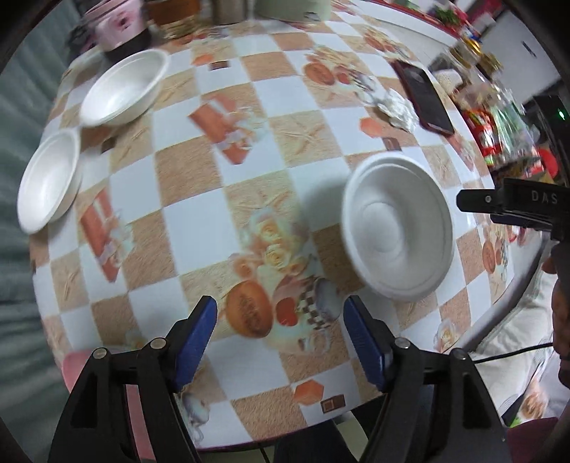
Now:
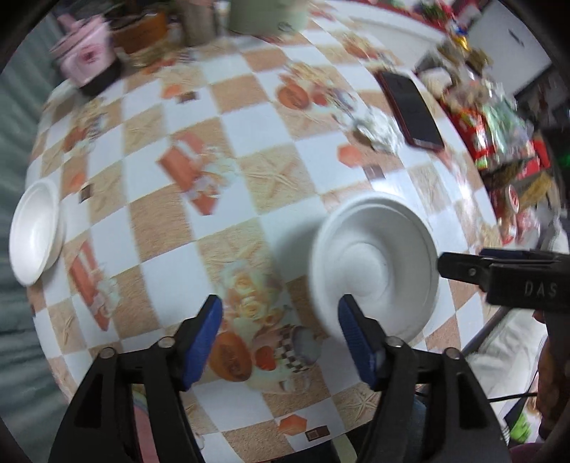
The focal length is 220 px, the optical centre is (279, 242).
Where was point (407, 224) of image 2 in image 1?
[424, 187]
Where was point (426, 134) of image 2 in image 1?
[438, 120]
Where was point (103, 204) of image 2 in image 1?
[127, 153]
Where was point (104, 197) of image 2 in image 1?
[129, 147]
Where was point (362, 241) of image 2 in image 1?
[382, 201]
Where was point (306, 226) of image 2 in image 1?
[332, 182]
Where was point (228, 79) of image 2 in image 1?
[258, 54]
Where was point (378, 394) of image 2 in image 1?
hidden
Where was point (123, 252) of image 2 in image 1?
[144, 198]
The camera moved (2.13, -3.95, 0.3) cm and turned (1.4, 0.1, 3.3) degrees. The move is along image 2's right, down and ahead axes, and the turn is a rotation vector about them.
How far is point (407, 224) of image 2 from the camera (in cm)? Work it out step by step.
Match in image 1: (424, 187)
Lens distortion: too large to triangulate
Depth ≈ 16.6 cm
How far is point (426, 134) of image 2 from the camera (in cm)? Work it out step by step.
Match in image 1: (438, 120)
Lens distortion: too large to triangulate
Depth ≈ 21.9 cm
